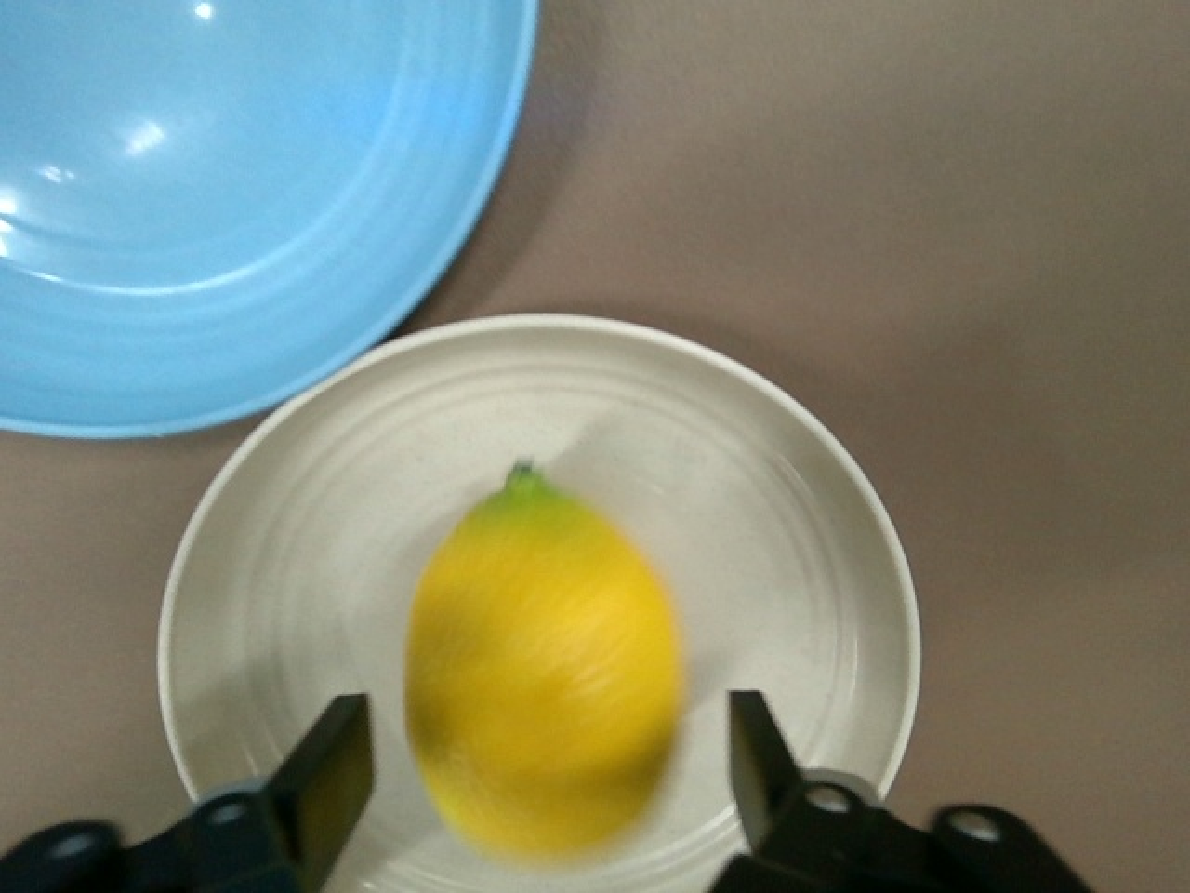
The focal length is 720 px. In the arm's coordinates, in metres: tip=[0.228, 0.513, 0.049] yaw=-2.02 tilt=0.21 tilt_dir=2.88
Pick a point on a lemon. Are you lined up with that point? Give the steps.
Lemon: at (542, 668)
Spot straight below the gripper: (552, 711)
Offset right in the picture ≈ -0.003 m
Offset up in the picture ≈ 0.012 m
Picture right, in the arm's axes = (cos(yaw), sin(yaw)) = (cos(-2.02), sin(-2.02)) = (-0.434, -0.901)
Picture up, in the arm's axes = (-sin(yaw), cos(yaw)) = (0.901, -0.434)
Move = offset right × picture right + offset up × picture up = -0.003 × (-0.434, -0.901) + 0.012 × (0.901, -0.434) = (0.012, -0.003) m
New position = tip + move = (0.228, 0.513) + (0.012, -0.003) = (0.240, 0.510) m
Distance to move = √(0.012² + (-0.003)²) = 0.012 m
Lined up (within 0.02 m)? 0.012 < 0.02, so yes
